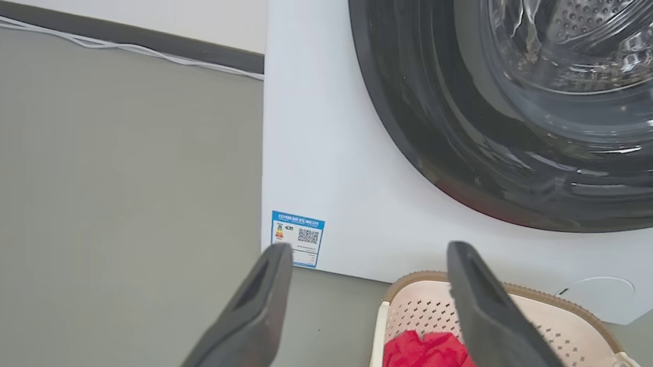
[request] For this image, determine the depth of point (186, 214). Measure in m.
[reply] It's roughly 0.621 meters from the lens.
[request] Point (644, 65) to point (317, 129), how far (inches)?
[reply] They're about 13.4 inches apart.
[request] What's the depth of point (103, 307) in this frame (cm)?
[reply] It's 49.8 centimeters away.
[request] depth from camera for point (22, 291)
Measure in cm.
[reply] Estimated at 49.5 centimeters.
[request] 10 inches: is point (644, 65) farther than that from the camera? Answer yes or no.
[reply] Yes
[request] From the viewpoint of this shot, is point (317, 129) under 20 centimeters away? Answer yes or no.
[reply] No
